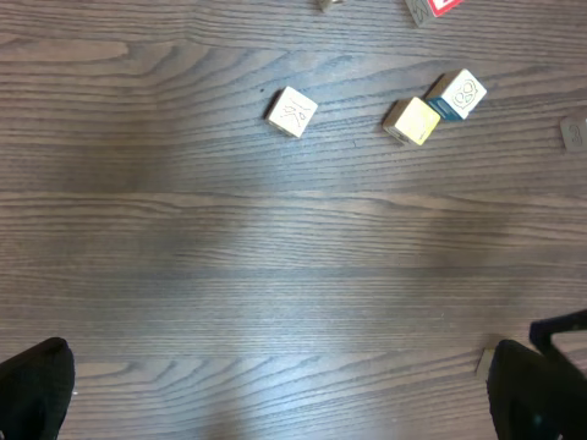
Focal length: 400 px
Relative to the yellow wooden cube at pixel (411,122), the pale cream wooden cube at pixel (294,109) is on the left in the image.
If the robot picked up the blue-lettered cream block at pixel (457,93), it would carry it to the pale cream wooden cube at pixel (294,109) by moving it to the left in the frame.
